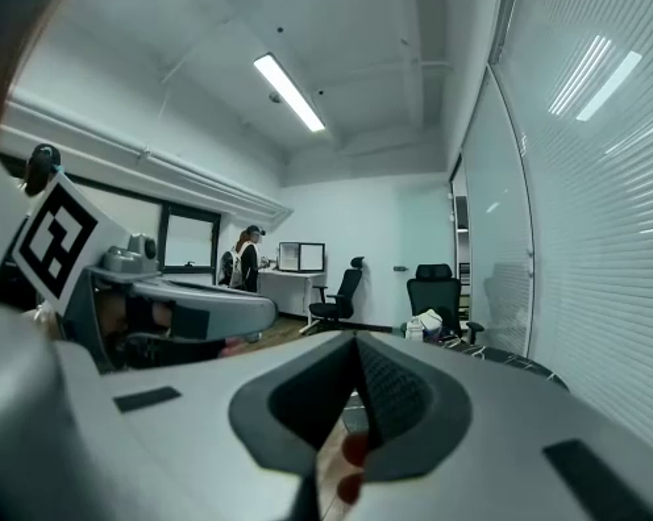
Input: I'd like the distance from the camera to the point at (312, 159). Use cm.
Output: The point at (312, 159) sits about 361.9 cm away.
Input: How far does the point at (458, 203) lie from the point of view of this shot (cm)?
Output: Around 246.8 cm.
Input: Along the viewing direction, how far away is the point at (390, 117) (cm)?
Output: I'd estimate 272.6 cm.
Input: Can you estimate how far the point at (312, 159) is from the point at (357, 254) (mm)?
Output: I get 2105 mm.
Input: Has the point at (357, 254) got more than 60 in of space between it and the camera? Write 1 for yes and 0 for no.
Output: 1
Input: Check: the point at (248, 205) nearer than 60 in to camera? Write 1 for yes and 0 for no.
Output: 0
